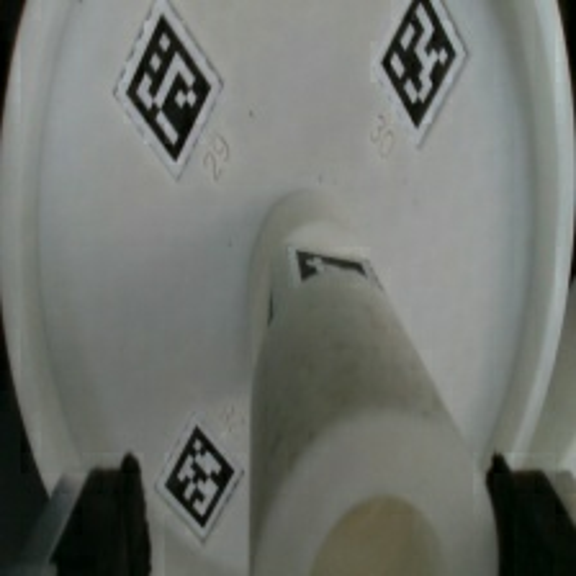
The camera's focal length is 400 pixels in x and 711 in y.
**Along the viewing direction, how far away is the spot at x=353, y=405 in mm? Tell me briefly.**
The depth of the spot at x=353, y=405 is 67 millimetres.

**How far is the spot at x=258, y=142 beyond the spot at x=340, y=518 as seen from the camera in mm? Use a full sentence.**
Seen from the camera, the spot at x=258, y=142 lies further off than the spot at x=340, y=518 by about 81 millimetres.

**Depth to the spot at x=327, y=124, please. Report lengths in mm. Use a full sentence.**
Seen from the camera, the spot at x=327, y=124 lies at a depth of 150 millimetres.

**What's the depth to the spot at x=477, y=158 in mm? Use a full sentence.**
The picture puts the spot at x=477, y=158 at a depth of 160 millimetres.

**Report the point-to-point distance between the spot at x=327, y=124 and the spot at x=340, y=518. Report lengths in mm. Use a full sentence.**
From the spot at x=327, y=124 to the spot at x=340, y=518 it is 99 millimetres.

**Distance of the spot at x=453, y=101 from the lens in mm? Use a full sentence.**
The range from the camera to the spot at x=453, y=101 is 154 millimetres.

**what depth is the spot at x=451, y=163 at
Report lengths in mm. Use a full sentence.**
Seen from the camera, the spot at x=451, y=163 lies at a depth of 159 millimetres.

